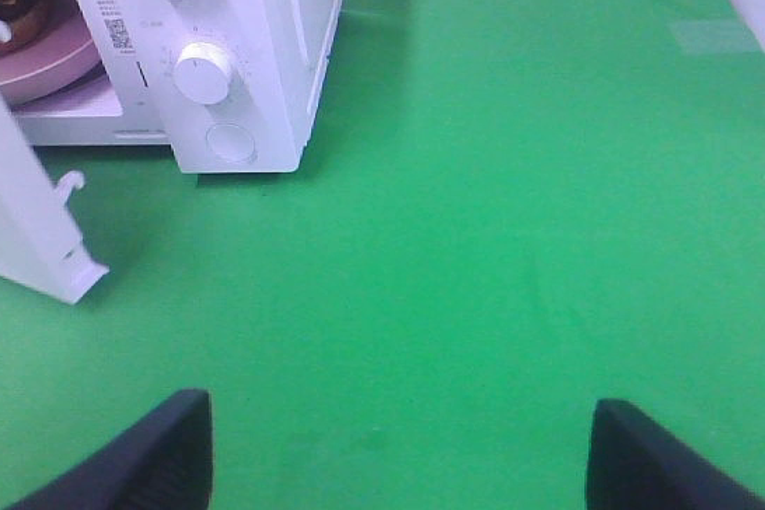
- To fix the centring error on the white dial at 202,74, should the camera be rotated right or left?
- left
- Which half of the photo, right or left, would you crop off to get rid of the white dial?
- left
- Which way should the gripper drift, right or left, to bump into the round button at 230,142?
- left
